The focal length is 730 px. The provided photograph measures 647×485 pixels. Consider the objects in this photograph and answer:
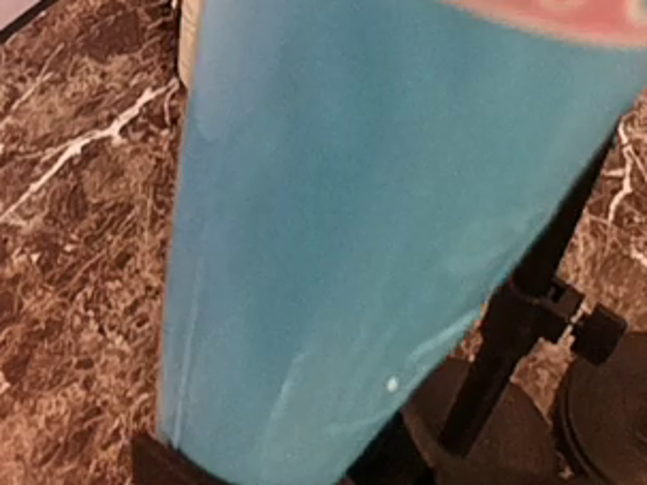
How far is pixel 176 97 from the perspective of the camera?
1.683 feet

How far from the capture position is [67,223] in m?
0.429

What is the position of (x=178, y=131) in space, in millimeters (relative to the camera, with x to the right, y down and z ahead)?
(-99, -73, 489)

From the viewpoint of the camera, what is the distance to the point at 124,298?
39.8cm

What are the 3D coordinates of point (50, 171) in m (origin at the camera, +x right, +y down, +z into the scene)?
(-0.178, -0.042, 0.455)

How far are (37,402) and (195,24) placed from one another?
0.269m

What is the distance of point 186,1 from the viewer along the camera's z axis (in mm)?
470

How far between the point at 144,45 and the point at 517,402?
0.386m

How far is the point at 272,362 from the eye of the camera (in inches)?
3.11

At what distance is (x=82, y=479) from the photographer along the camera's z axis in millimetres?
328

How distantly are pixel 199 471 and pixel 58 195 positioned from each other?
37.8cm

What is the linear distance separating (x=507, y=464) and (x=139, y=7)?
0.462 meters

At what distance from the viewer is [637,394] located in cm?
35.9

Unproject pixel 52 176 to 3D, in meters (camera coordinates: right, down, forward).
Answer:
(-0.176, -0.039, 0.452)

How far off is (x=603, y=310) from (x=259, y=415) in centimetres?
17.0

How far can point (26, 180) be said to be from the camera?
0.446 metres

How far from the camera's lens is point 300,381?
8.0cm

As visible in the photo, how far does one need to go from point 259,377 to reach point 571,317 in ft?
0.583
